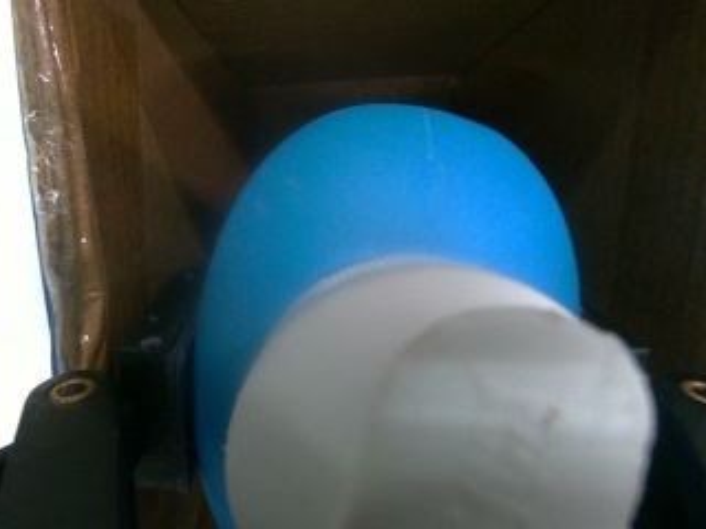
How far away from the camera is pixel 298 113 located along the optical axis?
22.1cm

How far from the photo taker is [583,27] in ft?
0.39

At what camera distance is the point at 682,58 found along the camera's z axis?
0.291 feet

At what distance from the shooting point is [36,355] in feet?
0.74

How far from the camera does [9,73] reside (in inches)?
8.00

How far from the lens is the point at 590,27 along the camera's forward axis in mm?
115

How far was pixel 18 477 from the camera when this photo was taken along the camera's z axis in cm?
5.8

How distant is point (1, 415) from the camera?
237 mm

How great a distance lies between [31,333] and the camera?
0.22 meters
